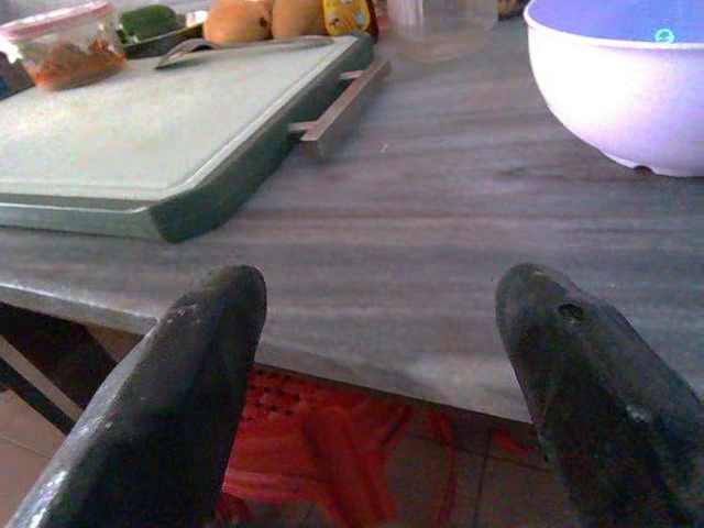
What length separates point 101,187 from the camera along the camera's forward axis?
0.800 feet

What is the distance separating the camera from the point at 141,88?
406 mm

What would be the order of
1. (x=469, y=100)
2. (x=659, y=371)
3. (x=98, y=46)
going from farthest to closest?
(x=98, y=46) > (x=469, y=100) > (x=659, y=371)

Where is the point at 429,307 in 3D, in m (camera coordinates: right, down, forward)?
(0.028, 0.015, 0.161)

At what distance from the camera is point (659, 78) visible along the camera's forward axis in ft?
0.470

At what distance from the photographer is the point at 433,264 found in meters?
0.177

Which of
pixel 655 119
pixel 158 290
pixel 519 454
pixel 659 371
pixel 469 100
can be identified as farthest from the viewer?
pixel 519 454

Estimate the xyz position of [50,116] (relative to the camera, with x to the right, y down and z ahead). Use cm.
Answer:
(-26.5, -13.2, 39.4)

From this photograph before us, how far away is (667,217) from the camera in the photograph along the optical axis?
0.171 metres

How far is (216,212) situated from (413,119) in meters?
0.140

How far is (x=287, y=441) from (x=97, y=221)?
0.293 meters

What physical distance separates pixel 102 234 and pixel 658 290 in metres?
0.257

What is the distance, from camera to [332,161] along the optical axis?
261mm

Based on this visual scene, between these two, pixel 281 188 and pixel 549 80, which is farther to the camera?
pixel 281 188

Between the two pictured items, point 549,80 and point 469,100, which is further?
point 469,100

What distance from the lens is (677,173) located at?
0.595ft

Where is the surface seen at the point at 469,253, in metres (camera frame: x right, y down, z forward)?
(0.047, -0.005, 0.178)

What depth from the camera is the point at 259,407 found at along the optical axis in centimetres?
44.6

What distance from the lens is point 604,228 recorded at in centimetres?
17.4

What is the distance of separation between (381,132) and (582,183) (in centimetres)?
12.6

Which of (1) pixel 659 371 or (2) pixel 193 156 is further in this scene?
(2) pixel 193 156

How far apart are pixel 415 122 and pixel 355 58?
12.7cm

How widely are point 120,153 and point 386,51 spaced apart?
25.7cm
